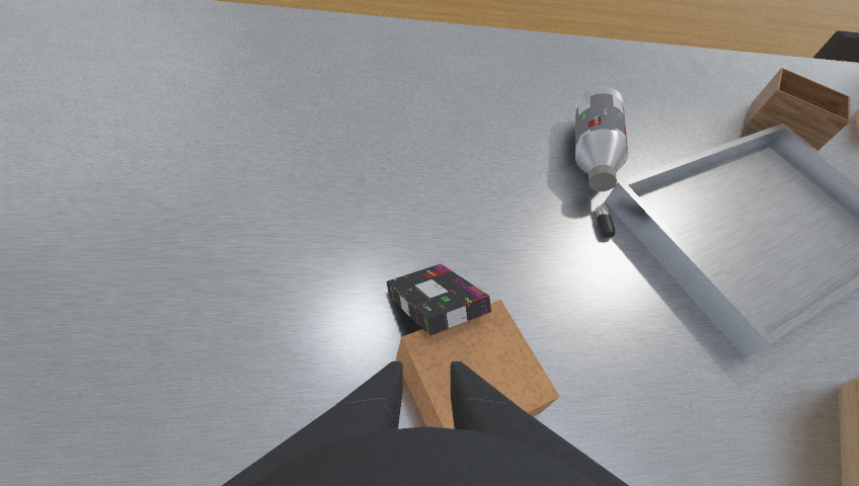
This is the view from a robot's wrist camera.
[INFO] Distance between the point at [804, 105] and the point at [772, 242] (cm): 24cm
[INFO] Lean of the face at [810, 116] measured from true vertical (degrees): 0°
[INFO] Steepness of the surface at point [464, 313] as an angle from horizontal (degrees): 53°
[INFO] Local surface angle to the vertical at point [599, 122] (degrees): 62°
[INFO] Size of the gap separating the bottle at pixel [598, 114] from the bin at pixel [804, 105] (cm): 23cm
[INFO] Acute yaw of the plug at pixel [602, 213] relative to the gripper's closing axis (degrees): 88°
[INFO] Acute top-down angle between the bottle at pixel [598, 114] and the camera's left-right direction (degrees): 79°
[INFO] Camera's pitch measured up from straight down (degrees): 37°
